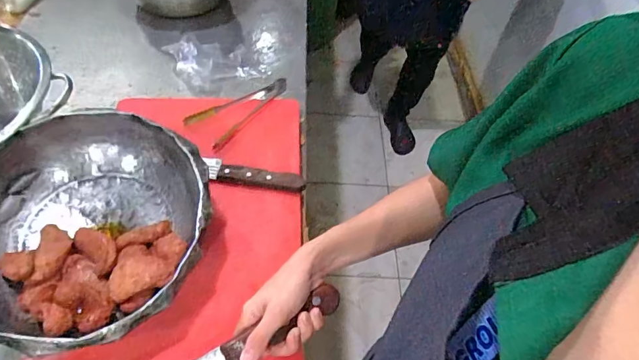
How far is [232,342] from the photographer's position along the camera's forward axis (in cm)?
42.2

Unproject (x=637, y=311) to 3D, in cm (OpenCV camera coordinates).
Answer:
(11.3, 4.7, 15.7)

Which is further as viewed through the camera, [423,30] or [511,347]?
[423,30]

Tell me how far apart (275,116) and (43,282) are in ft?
1.357

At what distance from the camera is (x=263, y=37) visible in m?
0.941

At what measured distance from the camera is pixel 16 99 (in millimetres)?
677

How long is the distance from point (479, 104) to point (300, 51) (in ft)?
4.708

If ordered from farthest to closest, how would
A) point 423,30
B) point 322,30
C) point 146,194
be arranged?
1. point 322,30
2. point 423,30
3. point 146,194

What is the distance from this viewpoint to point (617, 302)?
163 millimetres

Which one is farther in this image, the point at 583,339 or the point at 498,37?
the point at 498,37

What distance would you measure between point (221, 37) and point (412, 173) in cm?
124.9

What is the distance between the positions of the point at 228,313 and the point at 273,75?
49.5 centimetres

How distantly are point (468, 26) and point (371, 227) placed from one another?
1.855 m

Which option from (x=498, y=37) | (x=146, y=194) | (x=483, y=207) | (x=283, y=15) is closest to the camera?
(x=483, y=207)

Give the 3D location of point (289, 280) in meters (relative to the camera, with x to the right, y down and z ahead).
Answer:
(-0.031, 0.102, 0.435)

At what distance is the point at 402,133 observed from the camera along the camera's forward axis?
1.933 meters

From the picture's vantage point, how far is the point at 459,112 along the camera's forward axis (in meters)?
2.171

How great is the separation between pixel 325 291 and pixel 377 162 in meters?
1.551

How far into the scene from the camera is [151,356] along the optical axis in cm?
46.8

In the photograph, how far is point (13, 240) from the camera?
518 mm

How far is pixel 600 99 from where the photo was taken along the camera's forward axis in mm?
220

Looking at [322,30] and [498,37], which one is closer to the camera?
[498,37]

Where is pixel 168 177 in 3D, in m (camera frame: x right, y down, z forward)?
(-0.203, -0.003, 0.571)
